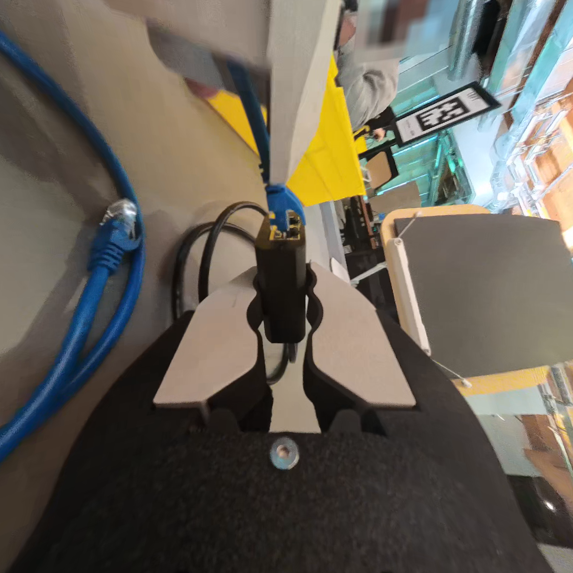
**Question:** What's the camera depth reading for the black switch @ (280, 288)? Roughly is fine.
**Answer:** Depth: 105mm.

**Question:** How far does the point at (521, 31) sit from the black switch @ (280, 288)? Roughly is fine.
**Answer:** I get 5075mm.

**Question:** Along the viewing direction, how far away is the point at (37, 490)? Roughly is fine.
**Answer:** Its depth is about 78mm.

**Question:** I need to know: is the point at (325, 160) nearer the camera than the point at (238, 291) is? Reply YES or NO.
**Answer:** NO

**Question:** What is the Euclidean distance between the point at (238, 291) and the point at (325, 160)? Roughly is fine.
**Answer:** That's roughly 270mm.

**Question:** Is the point at (350, 363) set back farther from the camera than the point at (378, 243)? Reply YES or NO.
**Answer:** NO

**Question:** I'd like to know the distance between the point at (350, 363) and the point at (378, 243). Roughly is fine.
**Answer:** roughly 2416mm

**Question:** Quick sanity check: the point at (348, 228) more than 7000mm out from the camera? Reply YES or NO.
**Answer:** NO

